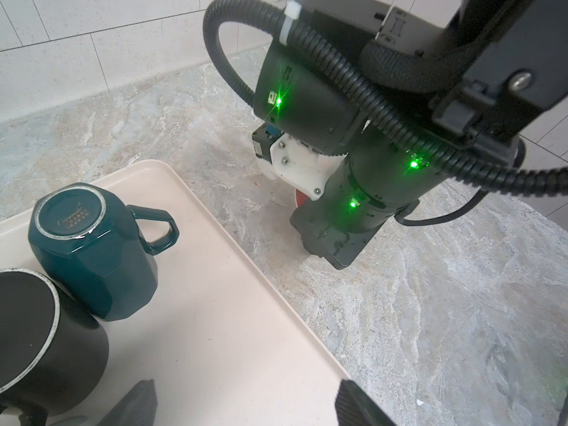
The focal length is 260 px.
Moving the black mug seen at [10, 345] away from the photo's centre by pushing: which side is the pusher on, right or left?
right
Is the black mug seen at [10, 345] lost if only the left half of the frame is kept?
no
